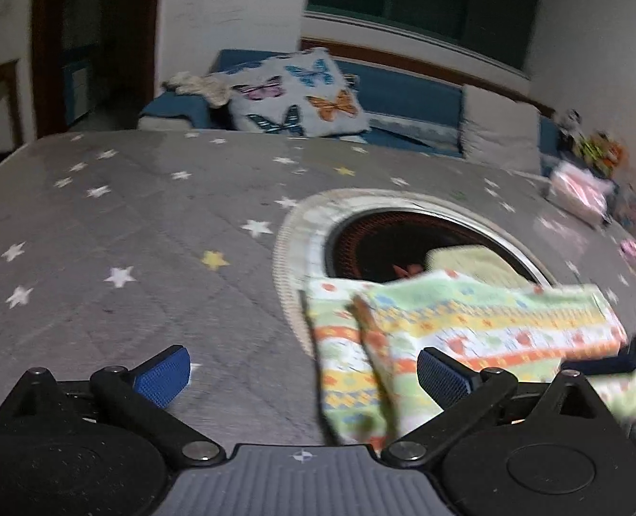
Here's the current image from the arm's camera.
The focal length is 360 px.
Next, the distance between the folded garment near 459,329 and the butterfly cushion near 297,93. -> 141.4 cm.
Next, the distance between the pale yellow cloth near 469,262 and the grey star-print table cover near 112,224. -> 34.3 cm.
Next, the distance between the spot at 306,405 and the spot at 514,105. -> 221.7 cm.
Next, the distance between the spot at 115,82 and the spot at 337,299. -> 385.1 cm.
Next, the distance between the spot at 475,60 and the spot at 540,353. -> 277.8 cm.
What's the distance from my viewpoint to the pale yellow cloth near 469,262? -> 33.0 cm.
